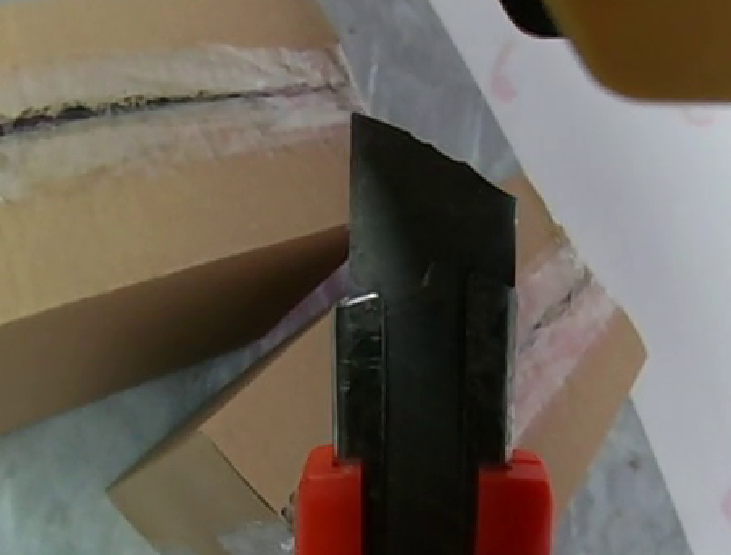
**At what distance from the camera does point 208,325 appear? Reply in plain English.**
Roughly 315 millimetres.

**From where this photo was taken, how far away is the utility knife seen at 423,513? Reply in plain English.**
The utility knife seen at 423,513 sits about 69 millimetres away.

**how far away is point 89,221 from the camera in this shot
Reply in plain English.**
Point 89,221 sits about 212 millimetres away.

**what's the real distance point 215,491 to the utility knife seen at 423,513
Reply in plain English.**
About 177 millimetres, straight-line.

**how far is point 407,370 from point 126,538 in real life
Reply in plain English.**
Looks like 315 millimetres.

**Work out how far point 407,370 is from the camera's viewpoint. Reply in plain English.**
70 millimetres, roughly.

